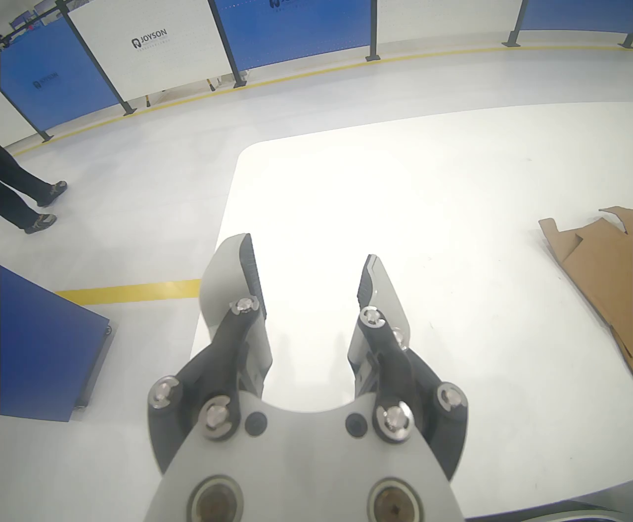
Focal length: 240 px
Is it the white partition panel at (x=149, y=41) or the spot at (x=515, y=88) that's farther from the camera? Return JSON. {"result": "white partition panel at (x=149, y=41)"}
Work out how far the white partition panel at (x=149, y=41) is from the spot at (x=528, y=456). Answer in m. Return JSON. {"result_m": 3.50}
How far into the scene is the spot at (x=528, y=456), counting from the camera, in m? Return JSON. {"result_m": 0.18}
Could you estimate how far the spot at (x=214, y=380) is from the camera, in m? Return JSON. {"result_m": 0.07}
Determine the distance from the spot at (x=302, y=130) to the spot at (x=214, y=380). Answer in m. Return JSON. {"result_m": 2.01}
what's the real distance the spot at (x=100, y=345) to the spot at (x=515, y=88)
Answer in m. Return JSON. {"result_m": 3.19}
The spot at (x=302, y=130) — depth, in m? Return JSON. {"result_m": 1.79}
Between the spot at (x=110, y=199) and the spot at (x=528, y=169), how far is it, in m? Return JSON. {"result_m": 2.30}
